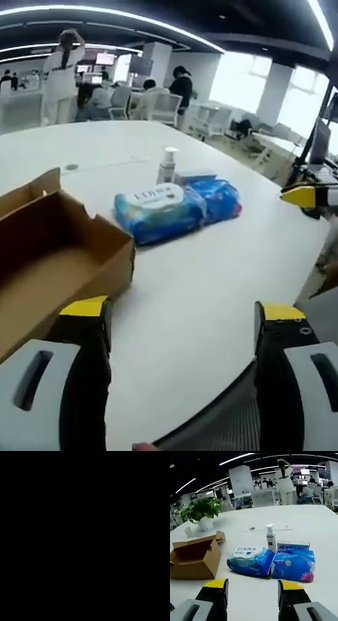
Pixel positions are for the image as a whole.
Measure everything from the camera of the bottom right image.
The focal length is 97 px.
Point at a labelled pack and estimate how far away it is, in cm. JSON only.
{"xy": [250, 561], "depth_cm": 28.5}
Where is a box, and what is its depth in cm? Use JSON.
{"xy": [195, 555], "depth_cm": 43.2}
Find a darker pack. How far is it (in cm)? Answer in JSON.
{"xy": [294, 564], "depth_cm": 24.3}
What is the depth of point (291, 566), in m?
0.245
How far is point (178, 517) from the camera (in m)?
4.042
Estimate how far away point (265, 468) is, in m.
4.778
